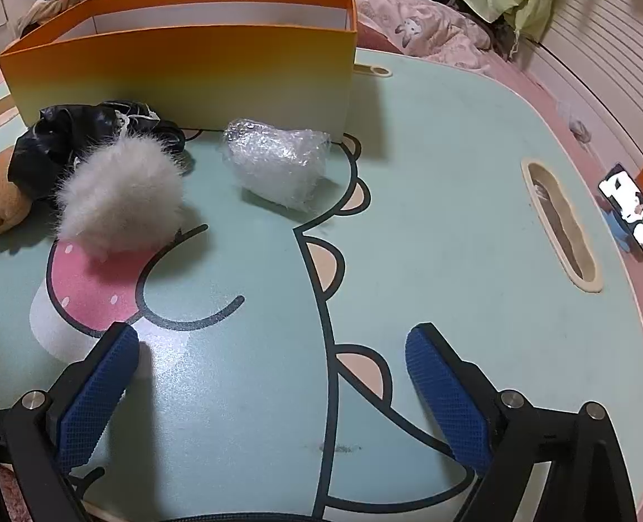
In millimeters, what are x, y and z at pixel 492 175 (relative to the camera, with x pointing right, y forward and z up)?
(118, 208, 54)

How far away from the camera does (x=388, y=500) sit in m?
0.099

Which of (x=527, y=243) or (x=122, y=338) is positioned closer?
(x=122, y=338)

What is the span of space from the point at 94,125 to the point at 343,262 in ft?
0.445

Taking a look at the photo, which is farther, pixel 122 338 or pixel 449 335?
pixel 449 335

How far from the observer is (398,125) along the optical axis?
0.221m

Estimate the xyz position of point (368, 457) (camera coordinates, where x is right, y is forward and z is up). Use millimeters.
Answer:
(19, 108, -70)

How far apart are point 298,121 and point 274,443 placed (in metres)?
0.167

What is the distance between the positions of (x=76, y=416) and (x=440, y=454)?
0.119 m

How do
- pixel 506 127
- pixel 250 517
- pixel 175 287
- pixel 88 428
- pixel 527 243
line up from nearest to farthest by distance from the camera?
pixel 88 428
pixel 250 517
pixel 175 287
pixel 527 243
pixel 506 127

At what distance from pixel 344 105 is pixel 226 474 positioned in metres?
0.187

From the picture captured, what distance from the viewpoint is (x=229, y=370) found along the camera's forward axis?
0.120 metres

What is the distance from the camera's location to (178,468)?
0.096 m

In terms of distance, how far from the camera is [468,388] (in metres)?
0.081

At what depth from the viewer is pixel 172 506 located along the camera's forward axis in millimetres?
87

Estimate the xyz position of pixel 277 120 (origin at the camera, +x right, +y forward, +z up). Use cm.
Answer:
(-2.4, 18.9, 8.2)

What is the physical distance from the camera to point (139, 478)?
9.0 cm

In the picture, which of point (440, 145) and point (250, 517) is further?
point (440, 145)

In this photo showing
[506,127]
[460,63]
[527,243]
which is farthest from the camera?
[460,63]

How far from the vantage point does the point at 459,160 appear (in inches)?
8.27

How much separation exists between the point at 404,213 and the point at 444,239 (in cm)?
2.5

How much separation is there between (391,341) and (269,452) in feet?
0.208

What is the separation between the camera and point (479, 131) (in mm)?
239
